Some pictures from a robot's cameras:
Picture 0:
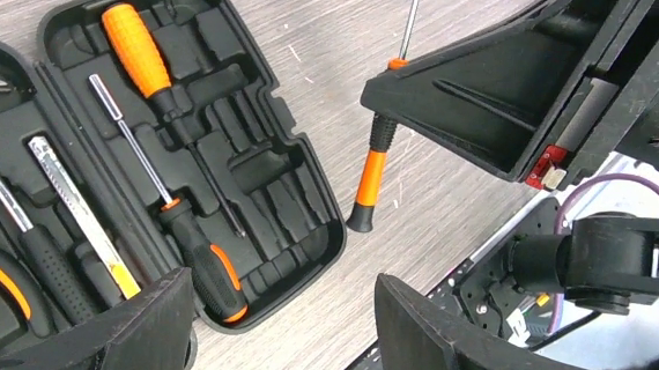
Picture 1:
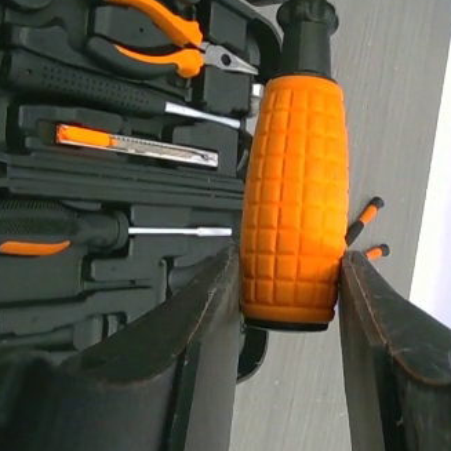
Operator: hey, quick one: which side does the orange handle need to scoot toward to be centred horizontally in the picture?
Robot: Left
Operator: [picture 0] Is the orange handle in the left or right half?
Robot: Left
